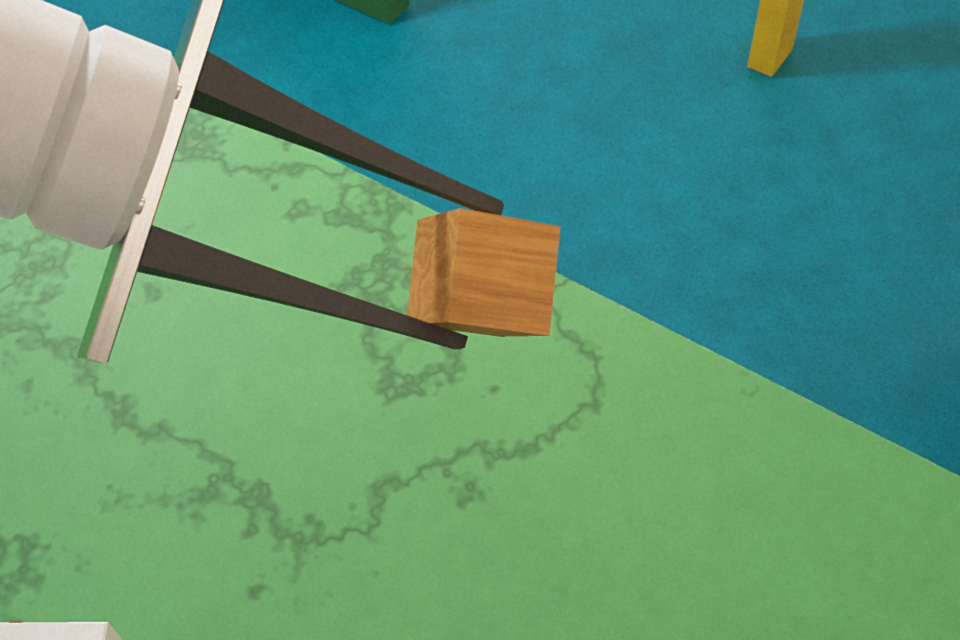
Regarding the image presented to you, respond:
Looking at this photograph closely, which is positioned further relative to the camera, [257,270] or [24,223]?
[24,223]

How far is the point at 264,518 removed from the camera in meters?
0.53

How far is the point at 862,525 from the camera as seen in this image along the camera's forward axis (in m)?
0.51

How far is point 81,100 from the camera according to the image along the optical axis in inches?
12.04

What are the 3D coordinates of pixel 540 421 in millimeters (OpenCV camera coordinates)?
(28, 47, 548)

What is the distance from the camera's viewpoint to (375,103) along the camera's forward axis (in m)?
1.73

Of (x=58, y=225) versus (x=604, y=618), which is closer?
(x=58, y=225)

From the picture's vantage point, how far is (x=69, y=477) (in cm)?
54.0

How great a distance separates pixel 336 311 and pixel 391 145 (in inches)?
52.91

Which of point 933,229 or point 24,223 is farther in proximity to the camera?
point 933,229

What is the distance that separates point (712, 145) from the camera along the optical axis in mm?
1657

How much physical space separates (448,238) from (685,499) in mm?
212

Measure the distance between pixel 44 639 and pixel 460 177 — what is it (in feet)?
4.13

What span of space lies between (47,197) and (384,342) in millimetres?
276

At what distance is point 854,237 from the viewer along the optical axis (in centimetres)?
155.5

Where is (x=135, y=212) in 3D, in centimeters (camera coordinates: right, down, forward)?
(-9.4, -2.9, 32.2)

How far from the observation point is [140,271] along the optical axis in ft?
1.14

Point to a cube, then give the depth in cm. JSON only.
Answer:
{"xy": [484, 273], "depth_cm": 36.6}
